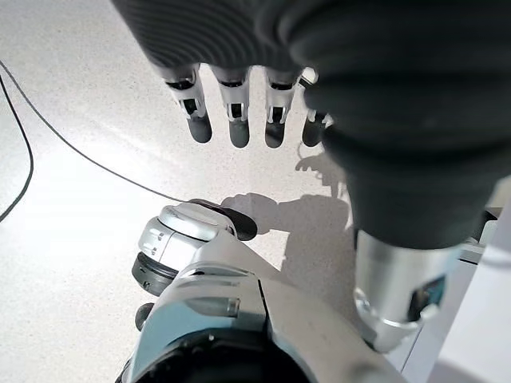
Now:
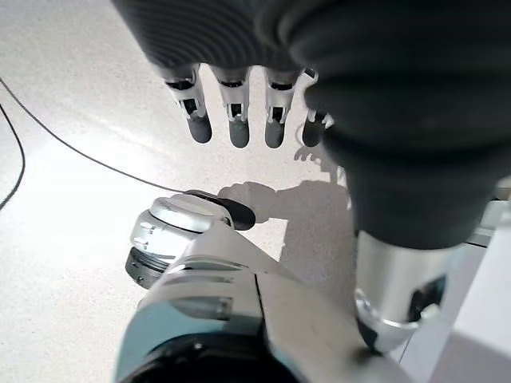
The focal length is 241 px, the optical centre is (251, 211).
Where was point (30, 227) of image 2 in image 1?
[36, 230]
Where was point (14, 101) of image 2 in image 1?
[29, 107]
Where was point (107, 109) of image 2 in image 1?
[118, 119]
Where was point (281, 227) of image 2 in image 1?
[282, 239]
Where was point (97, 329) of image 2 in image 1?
[95, 334]
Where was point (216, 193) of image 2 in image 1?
[220, 203]
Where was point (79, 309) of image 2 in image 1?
[78, 313]
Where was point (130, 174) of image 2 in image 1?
[137, 182]
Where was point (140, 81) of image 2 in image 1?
[152, 93]
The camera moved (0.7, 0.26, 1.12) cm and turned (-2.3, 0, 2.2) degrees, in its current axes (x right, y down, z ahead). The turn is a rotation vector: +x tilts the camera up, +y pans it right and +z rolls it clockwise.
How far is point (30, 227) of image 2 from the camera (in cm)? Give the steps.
Match in image 1: (36, 230)
Lens distortion: small
With the camera's turn undone = (36, 230) rotated by (2.3, 0, -2.2) degrees = (37, 228)
Parallax in x = 37 - 30 = 7 px, too small to triangulate
Depth by eye ≈ 56.3 cm
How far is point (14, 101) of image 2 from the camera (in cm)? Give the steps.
Match in image 1: (29, 107)
Lens distortion: small
With the camera's turn undone = (29, 107) rotated by (2.3, 0, -2.2) degrees = (21, 104)
Parallax in x = 21 - 14 = 7 px, too small to triangulate
Depth by eye ≈ 54.1 cm
